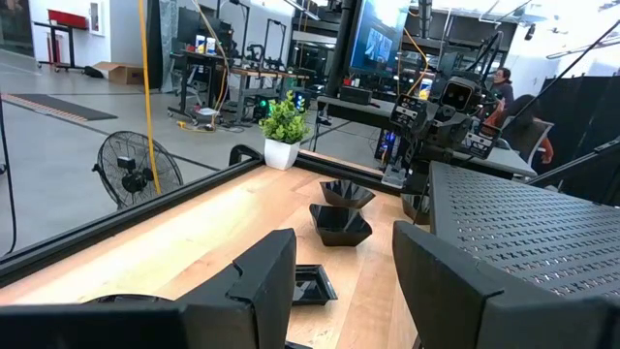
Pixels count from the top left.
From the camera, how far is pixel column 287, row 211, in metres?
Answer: 0.56
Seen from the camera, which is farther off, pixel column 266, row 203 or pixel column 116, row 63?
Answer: pixel column 116, row 63
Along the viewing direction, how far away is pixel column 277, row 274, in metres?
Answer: 0.08
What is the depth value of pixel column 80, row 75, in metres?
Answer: 5.86
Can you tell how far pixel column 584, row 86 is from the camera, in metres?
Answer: 3.78
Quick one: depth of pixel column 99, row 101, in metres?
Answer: 4.56
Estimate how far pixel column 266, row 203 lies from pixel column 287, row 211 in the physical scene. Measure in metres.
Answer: 0.05
